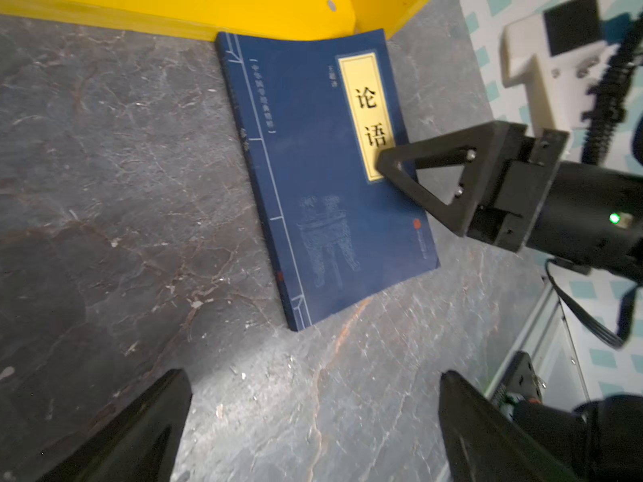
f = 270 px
Roughly how far is the navy book at x=330, y=176 from point x=584, y=120 in the actual scene, in inches? Round it. Answer: 6 inches.
Please tell me the depth of point x=431, y=357 as seen from the camera. I need it in inches. Round it. Answer: 10 inches.
How far is the navy book at x=330, y=176 from where the picture was taken, in inches? Round it. Answer: 8 inches.
